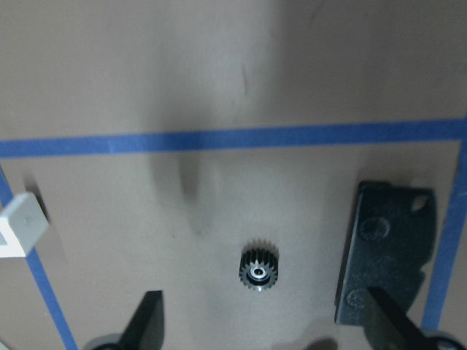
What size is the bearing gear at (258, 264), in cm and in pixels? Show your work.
Real size ≈ 2.4 cm
Edge pixels: (258, 248), (258, 291)
Size in the image = 291 - 248 = 43 px
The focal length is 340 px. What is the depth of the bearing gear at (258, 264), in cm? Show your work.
Distance = focal length · real size / size in the image = 340 · 2.4 / 43 = 19.0 cm
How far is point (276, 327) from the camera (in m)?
0.22
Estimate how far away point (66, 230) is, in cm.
19.8
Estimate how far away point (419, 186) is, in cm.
16.4
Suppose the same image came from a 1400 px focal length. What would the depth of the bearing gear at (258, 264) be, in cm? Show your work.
Distance = focal length · real size / size in the image = 1400 · 2.4 / 43 = 78.1 cm
